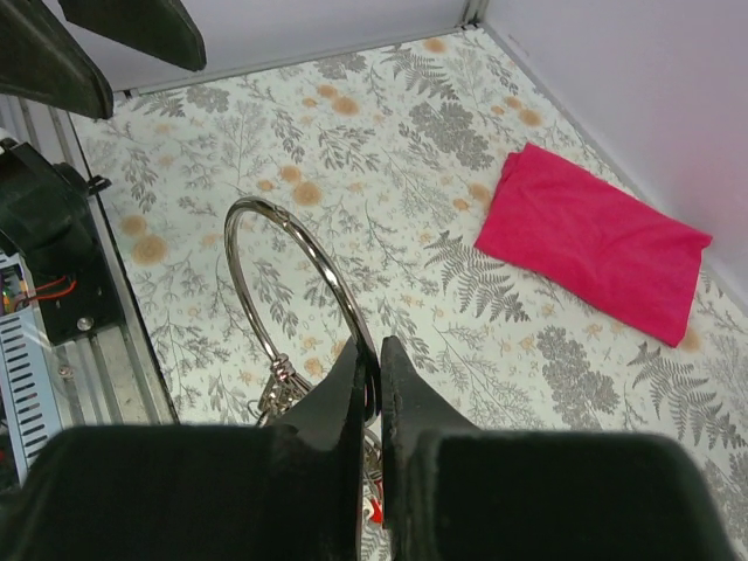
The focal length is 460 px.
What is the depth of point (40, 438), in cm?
41.6
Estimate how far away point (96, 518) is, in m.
0.031
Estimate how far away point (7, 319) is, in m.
0.461
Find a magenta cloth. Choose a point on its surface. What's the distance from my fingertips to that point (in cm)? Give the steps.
Where the fingertips would meet: at (376, 343), depth ≈ 14.9 cm
Magenta cloth: at (562, 224), depth ≈ 61.4 cm
Forward = object depth − fingertip depth = 61.4 − 14.9 = 46.5 cm
Right of the fingertips ≈ 24.9 cm
Down from the fingertips ≈ -10.0 cm
Total distance = √(forward² + right² + down²) = √(46.5² + 24.9² + (-10.0)²) = 53.7 cm
